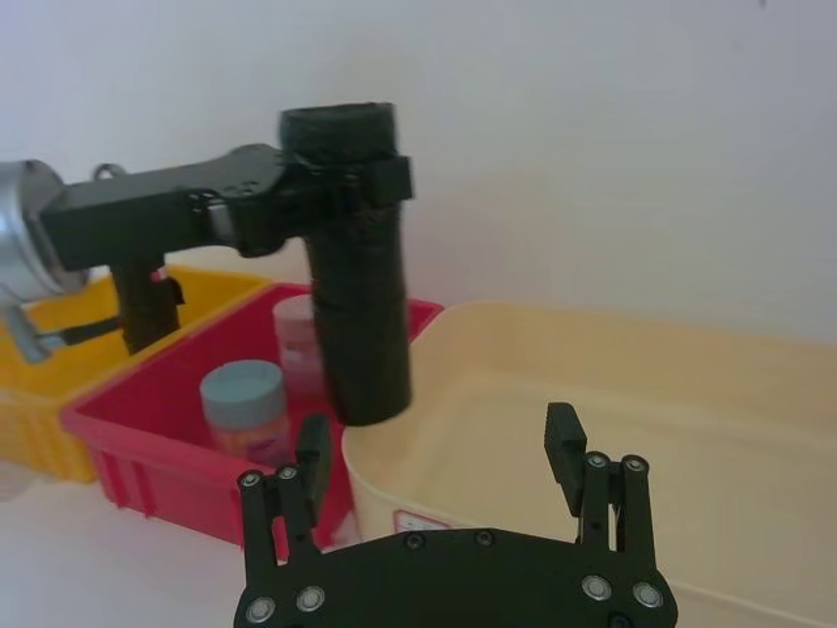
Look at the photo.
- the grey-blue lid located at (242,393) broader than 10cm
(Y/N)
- N.
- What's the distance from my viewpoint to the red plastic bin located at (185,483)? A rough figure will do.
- Around 29cm.
